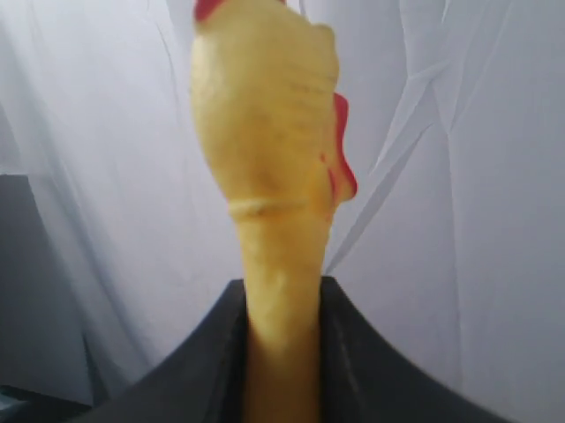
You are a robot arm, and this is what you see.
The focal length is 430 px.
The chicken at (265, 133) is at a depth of four inches.
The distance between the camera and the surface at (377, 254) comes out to seventeen inches.
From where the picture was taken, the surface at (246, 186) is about four inches away.
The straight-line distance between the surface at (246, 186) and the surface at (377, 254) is fourteen inches.
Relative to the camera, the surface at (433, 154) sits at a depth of sixteen inches.
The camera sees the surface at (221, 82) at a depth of three inches.
